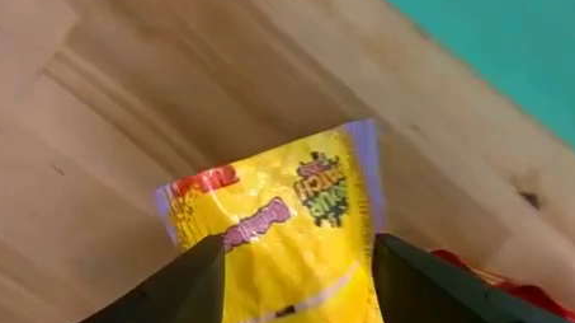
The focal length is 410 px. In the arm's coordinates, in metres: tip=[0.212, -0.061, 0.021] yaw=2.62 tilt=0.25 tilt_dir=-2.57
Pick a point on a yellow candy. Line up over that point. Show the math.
Yellow candy: pixel (283, 257)
Spot straight below the gripper: (296, 237)
Gap right in the image ≈ -0.005 m
Gap up in the image ≈ -0.006 m
Image right, in the arm's axes = (cos(yaw), sin(yaw)) = (cos(2.62), sin(2.62)) = (-0.867, 0.498)
Image up, in the arm's axes = (-sin(yaw), cos(yaw)) = (-0.498, -0.867)
Move = gap right * image right + gap up * image up = -0.005 * (-0.867, 0.498) + (-0.006) * (-0.498, -0.867) = (0.007, 0.003) m
Target = tip + move = (0.212, -0.061) + (0.007, 0.003) = (0.219, -0.058) m
Distance to move = sqrt(0.007^2 + 0.003^2) = 0.008 m
Lined up already (within 0.02 m)? 0.008 < 0.02, so yes
